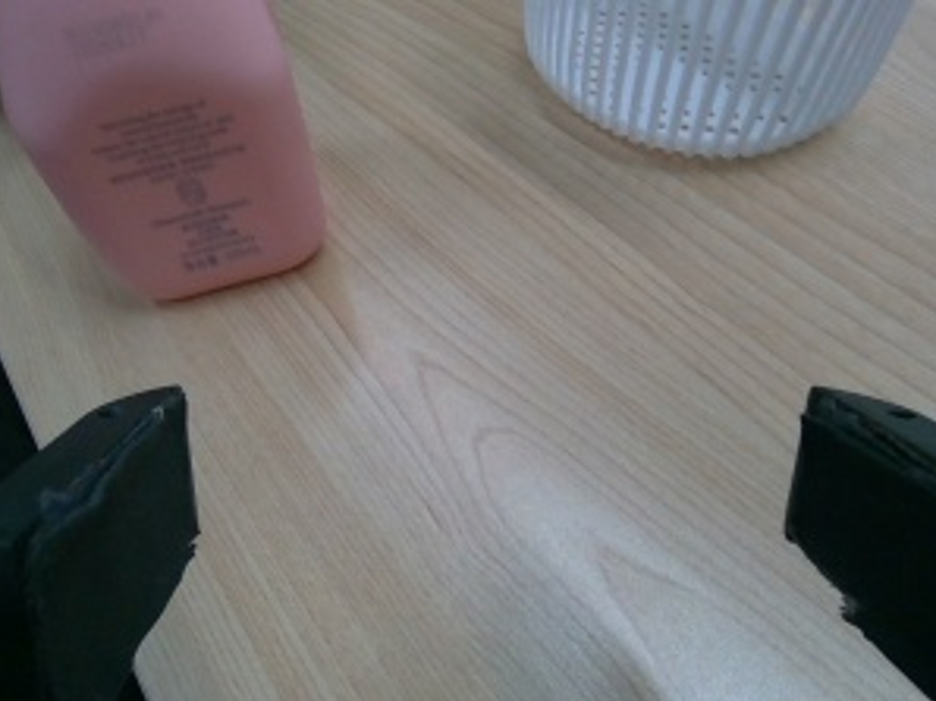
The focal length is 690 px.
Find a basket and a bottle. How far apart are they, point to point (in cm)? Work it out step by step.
Basket: at (714, 61), depth ~ 19.4 cm
Bottle: at (164, 143), depth ~ 16.7 cm
Gap in the image plane ~ 15.0 cm
Depth gap = 19.4 - 16.7 = 2.7 cm
Distance = sqrt(gap in the image plane**2 + depth gap**2) = sqrt(15.0**2 + 2.7**2) = 15.2 cm
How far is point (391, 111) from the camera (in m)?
0.262
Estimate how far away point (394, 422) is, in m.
0.184
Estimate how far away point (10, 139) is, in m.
0.277
